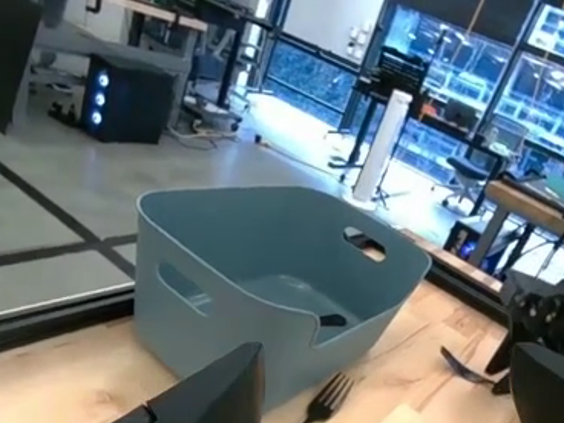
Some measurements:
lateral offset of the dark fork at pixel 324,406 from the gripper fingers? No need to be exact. 3 centimeters left
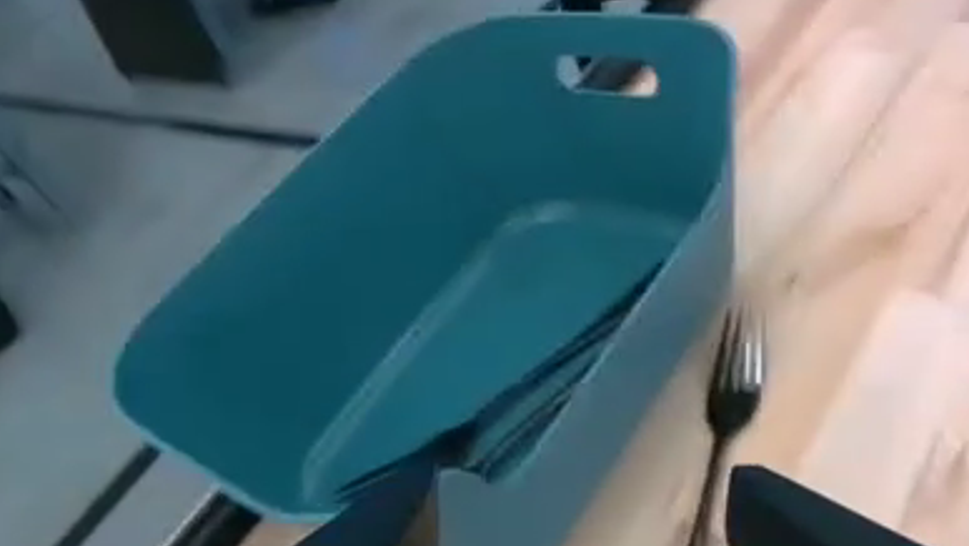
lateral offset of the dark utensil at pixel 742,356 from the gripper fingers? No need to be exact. 10 centimeters right
